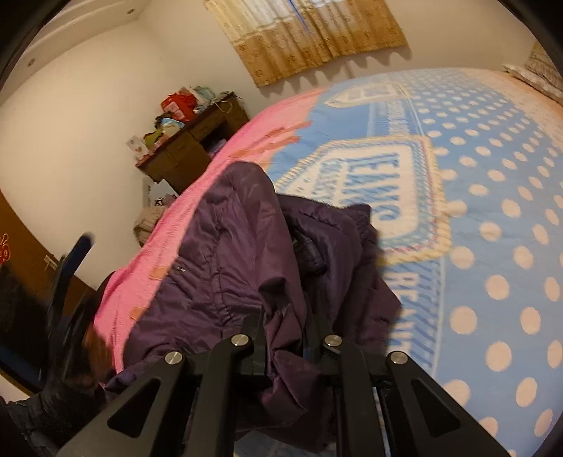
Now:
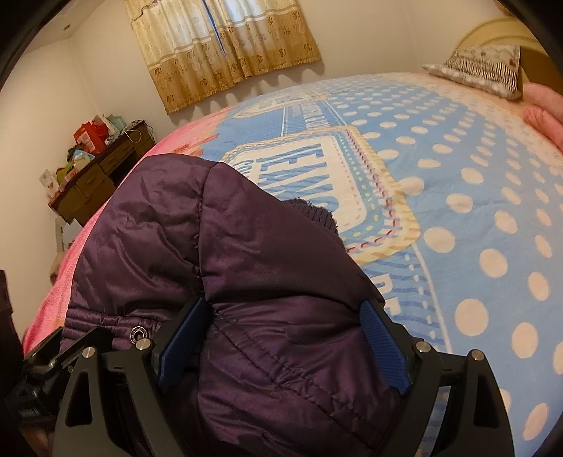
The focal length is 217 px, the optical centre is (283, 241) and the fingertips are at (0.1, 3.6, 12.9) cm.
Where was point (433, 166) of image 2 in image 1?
[481, 193]
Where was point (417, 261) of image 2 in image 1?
[439, 269]
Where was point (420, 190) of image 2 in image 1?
[462, 214]
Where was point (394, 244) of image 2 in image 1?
[429, 253]
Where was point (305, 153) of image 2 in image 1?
[384, 161]
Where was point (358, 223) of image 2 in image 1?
[409, 231]
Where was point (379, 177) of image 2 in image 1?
[434, 196]
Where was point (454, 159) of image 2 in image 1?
[502, 189]
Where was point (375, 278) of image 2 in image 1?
[408, 273]
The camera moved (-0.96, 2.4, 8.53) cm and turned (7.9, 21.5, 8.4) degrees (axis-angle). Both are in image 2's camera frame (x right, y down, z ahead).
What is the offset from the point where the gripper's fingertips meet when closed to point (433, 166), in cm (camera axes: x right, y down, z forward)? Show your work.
Same point in image 1: (481, 193)
Lens distortion: too large to triangulate
Estimated depth ≈ 19.8 cm
Right of the camera ≈ 17.6 cm
Down from the camera ≈ -8.8 cm
From the fingertips = (right, down, depth) - fingertips = (17.6, -8.8, 19.8) - (0.1, 3.6, 12.9) = (17.5, -12.4, 6.9) cm
If I closed now, would that point be between the fingertips? no
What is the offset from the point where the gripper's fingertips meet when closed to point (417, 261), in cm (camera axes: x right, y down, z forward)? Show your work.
Same point in image 1: (439, 269)
Lens distortion: too large to triangulate
Estimated depth ≈ 13.8 cm
Right of the camera ≈ 9.9 cm
Down from the camera ≈ 1.5 cm
From the fingertips = (right, down, depth) - fingertips = (9.9, 1.5, 13.8) - (0.1, 3.6, 12.9) = (9.8, -2.1, 0.9) cm
If I closed now, would that point be between the fingertips? no
